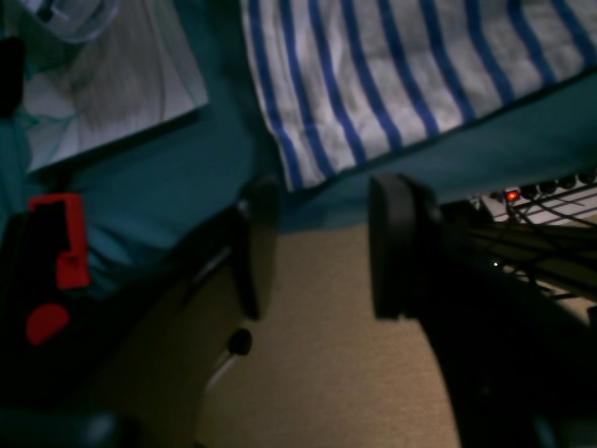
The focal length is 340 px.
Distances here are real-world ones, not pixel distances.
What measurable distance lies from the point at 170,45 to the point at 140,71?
2.4 centimetres

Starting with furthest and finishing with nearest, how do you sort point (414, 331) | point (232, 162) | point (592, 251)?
1. point (414, 331)
2. point (592, 251)
3. point (232, 162)

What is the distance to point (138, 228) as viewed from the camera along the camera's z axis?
20.8 centimetres

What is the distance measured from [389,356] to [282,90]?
2.979 ft

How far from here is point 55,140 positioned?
0.220 m

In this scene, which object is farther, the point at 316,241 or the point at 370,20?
the point at 316,241

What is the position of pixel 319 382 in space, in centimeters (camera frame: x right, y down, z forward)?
(6.5, 46.4, 98.3)

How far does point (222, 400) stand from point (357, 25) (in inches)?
45.17

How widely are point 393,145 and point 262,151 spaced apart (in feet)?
0.231

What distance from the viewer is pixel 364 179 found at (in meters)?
0.173

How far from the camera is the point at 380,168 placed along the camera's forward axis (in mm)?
168

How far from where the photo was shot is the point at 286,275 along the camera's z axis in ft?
3.316

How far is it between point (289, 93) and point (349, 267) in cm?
81.4

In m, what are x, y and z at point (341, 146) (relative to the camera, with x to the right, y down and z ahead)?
(0.022, -0.039, 0.168)

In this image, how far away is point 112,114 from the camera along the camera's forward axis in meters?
0.210

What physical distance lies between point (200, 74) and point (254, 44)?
0.122 feet

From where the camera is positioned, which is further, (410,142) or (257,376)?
(257,376)

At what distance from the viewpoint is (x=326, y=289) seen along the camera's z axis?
0.973 m

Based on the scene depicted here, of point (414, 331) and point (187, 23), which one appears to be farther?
point (414, 331)

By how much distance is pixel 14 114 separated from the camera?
0.228 metres

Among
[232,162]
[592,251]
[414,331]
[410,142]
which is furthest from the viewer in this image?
[414,331]

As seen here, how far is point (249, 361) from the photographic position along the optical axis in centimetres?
105.0

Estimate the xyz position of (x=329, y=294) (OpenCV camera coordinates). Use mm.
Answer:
(93, 202, 971)
